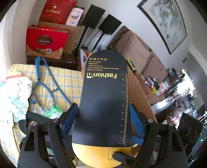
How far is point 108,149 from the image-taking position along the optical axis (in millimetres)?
82

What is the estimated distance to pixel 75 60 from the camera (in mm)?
664

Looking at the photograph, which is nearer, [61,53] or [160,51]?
[61,53]

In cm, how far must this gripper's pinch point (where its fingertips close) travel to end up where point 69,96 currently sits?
18.1

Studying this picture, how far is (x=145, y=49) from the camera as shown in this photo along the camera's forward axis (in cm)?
101.4

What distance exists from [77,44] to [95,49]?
23.5 centimetres

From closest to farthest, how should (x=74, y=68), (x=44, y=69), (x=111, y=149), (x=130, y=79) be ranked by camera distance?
(x=111, y=149), (x=44, y=69), (x=130, y=79), (x=74, y=68)

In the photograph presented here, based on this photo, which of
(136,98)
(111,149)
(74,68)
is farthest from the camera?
(74,68)

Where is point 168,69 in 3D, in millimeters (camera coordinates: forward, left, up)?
(2080, -2302, 497)

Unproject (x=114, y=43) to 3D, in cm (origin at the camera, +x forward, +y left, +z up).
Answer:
(102.5, -16.2, 56.1)

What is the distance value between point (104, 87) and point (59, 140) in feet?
0.29

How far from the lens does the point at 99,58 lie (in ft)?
0.43

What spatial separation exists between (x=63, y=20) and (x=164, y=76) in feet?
7.79

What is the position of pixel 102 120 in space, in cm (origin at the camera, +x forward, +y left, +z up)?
(9.9, 0.1, -4.9)

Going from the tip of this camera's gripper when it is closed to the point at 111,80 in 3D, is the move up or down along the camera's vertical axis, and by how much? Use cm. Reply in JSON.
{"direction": "up", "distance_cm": 3.8}

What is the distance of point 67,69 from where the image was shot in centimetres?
32.8

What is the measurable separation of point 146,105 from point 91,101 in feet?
1.04

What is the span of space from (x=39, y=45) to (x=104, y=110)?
61.5 cm

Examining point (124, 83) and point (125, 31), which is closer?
point (124, 83)

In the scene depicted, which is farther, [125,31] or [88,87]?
[125,31]

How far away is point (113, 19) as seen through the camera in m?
0.63

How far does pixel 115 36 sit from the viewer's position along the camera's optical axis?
968 mm

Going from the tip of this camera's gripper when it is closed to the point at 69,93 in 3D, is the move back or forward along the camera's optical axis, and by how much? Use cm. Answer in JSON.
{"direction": "forward", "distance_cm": 14.4}

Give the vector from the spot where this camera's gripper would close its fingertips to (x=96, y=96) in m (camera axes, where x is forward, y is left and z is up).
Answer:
(-0.020, 0.008, 0.016)

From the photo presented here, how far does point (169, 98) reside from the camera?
302.8 centimetres

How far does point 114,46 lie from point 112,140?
1.14 metres

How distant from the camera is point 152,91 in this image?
1086mm
